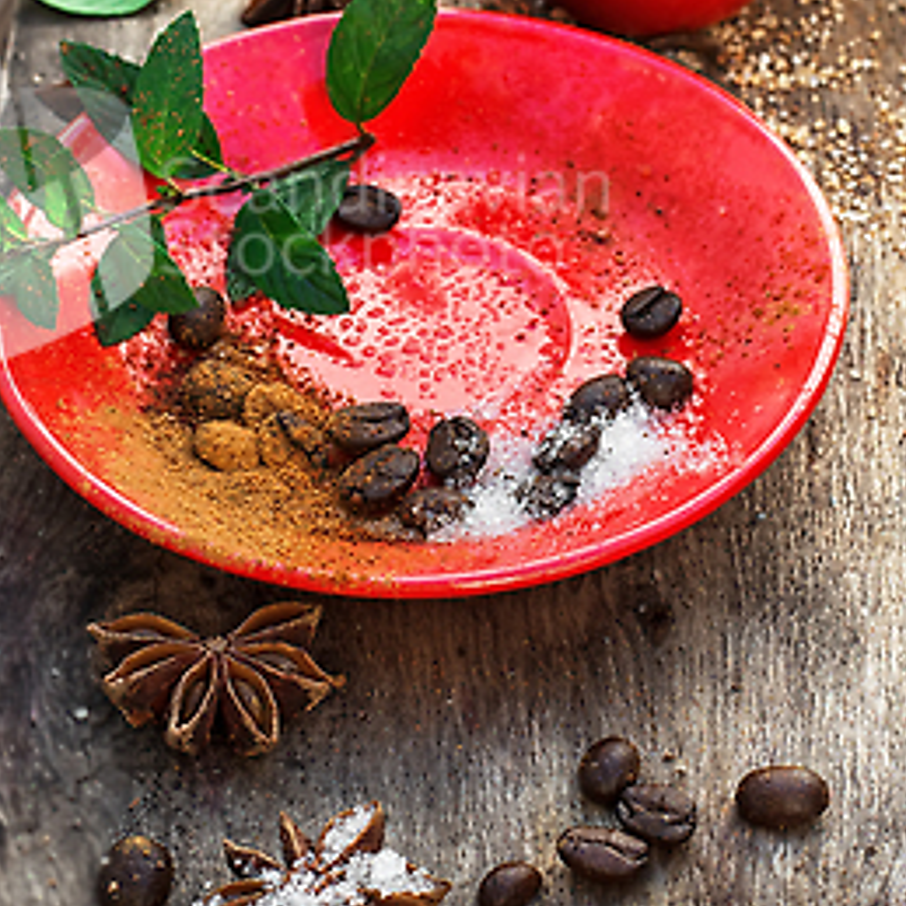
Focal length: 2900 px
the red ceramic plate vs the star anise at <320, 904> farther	The red ceramic plate
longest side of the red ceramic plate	12.0 cm
